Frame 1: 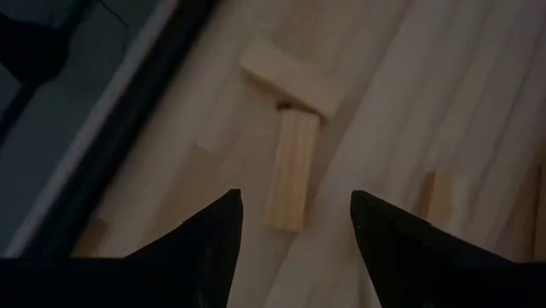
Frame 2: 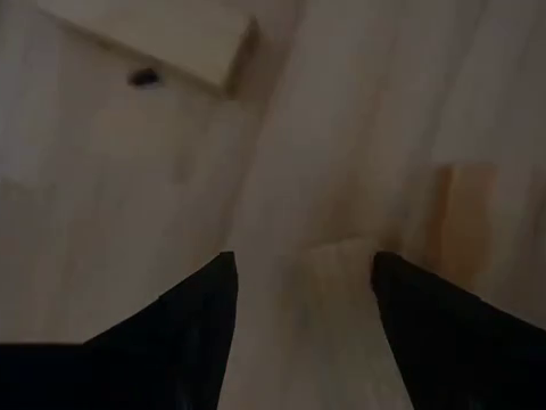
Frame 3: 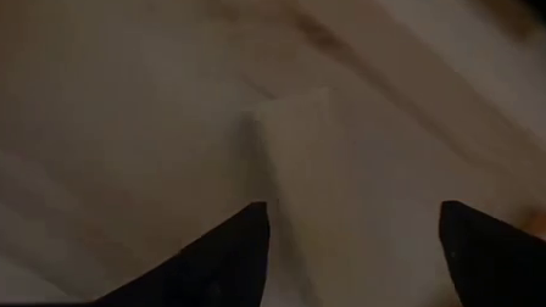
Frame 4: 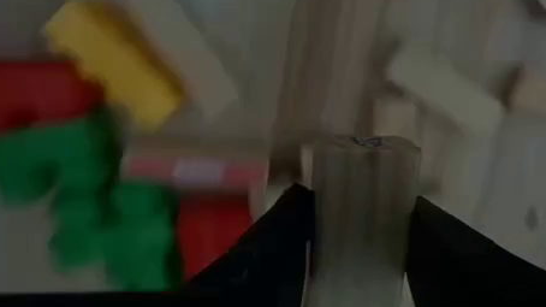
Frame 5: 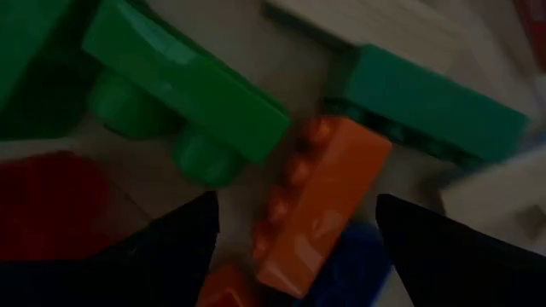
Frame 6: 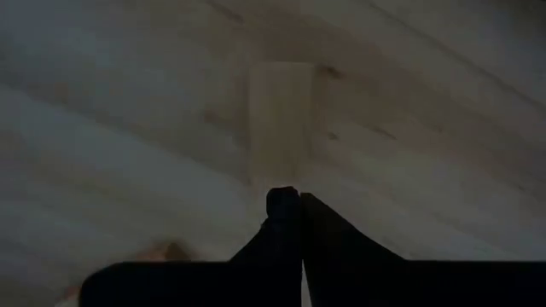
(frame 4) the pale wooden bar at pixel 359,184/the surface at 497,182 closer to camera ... The pale wooden bar at pixel 359,184
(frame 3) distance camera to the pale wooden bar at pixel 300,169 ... 12.6 centimetres
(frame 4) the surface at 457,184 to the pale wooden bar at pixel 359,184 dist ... 18.5 centimetres
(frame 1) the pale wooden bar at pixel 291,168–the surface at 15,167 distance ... 133.5 centimetres
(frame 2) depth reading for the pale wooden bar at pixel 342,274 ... 12.3 centimetres
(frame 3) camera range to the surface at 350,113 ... 14.2 centimetres
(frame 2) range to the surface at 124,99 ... 13.3 centimetres
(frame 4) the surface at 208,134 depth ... 23.1 centimetres
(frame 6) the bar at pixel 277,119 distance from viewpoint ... 13.0 centimetres
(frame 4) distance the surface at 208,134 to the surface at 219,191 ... 3.3 centimetres
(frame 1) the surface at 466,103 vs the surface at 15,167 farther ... The surface at 15,167
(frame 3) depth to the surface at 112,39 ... 13.2 centimetres
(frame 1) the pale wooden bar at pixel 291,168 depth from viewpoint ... 18.6 centimetres
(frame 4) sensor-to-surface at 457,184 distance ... 24.8 centimetres
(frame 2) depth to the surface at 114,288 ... 13.5 centimetres
